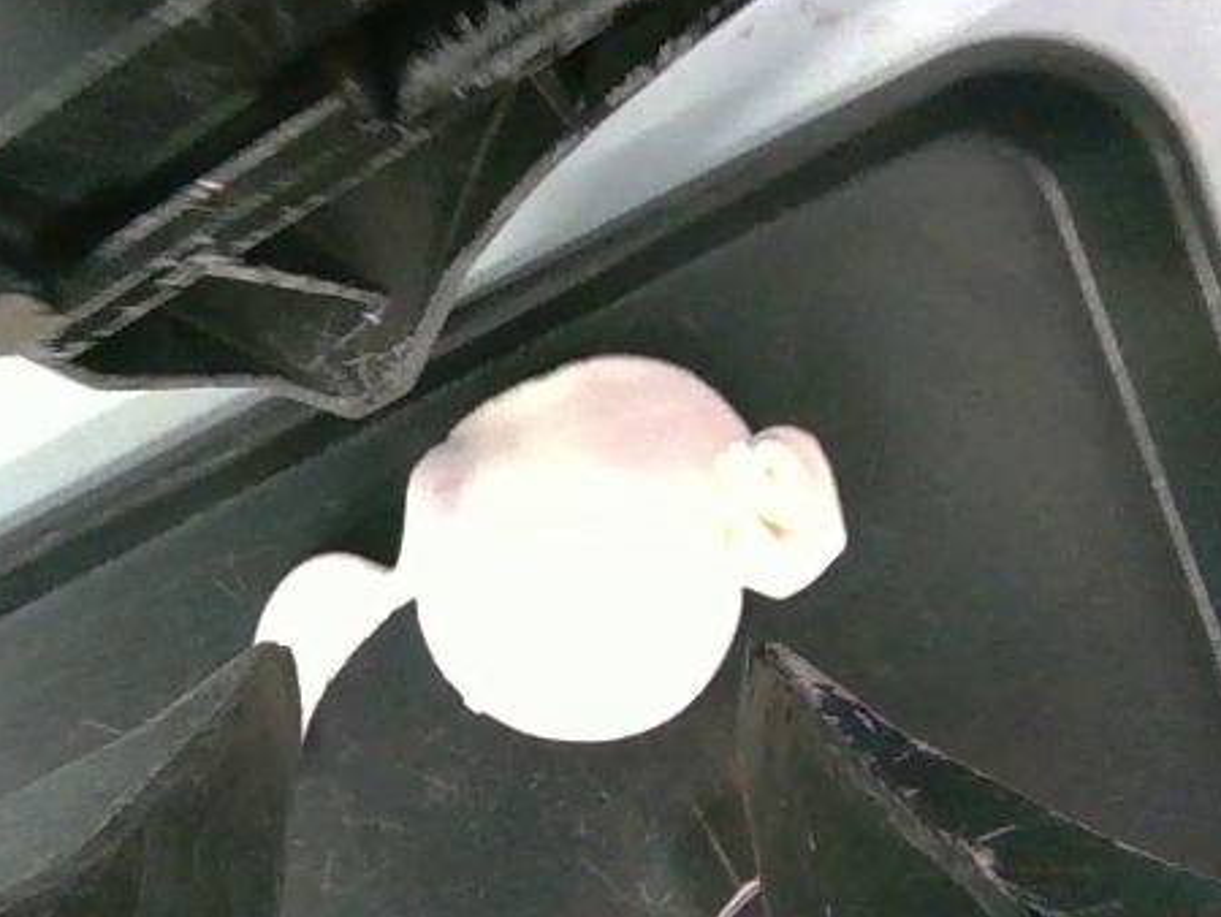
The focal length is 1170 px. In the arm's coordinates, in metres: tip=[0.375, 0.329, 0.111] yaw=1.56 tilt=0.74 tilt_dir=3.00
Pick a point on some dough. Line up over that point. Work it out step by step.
Dough: at (587, 530)
Where the gripper would land: (473, 549)
Gap right in the image ~ 0.023 m
Gap up in the image ~ 0.003 m
Image right, in the arm's axes = (cos(yaw), sin(yaw)) = (cos(1.56), sin(1.56)) = (0.011, 1.000)
Image up, in the arm's axes = (-sin(yaw), cos(yaw)) = (-1.000, 0.011)
Move = gap right * image right + gap up * image up = 0.023 * (0.011, 1.000) + 0.003 * (-1.000, 0.011) = (-0.003, 0.023) m
New position = tip + move = (0.375, 0.329) + (-0.003, 0.023) = (0.372, 0.352) m
Distance to move = sqrt((-0.003)**2 + 0.023**2) = 0.023 m
Already lined up (within 0.02 m)? 0.023 >= 0.02, so no
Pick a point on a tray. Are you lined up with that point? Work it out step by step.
Tray: at (1048, 421)
Where the gripper would land: (473, 549)
Gap right in the image ~ 0.123 m
Gap up in the image ~ 0.025 m
Image right, in the arm's axes = (cos(yaw), sin(yaw)) = (cos(1.56), sin(1.56)) = (0.011, 1.000)
Image up, in the arm's axes = (-sin(yaw), cos(yaw)) = (-1.000, 0.011)
Move = gap right * image right + gap up * image up = 0.123 * (0.011, 1.000) + 0.025 * (-1.000, 0.011) = (-0.024, 0.123) m
New position = tip + move = (0.375, 0.329) + (-0.024, 0.123) = (0.351, 0.452) m
Distance to move = sqrt((-0.024)**2 + 0.123**2) = 0.125 m
Lined up (within 0.02 m)? 0.125 >= 0.02, so no
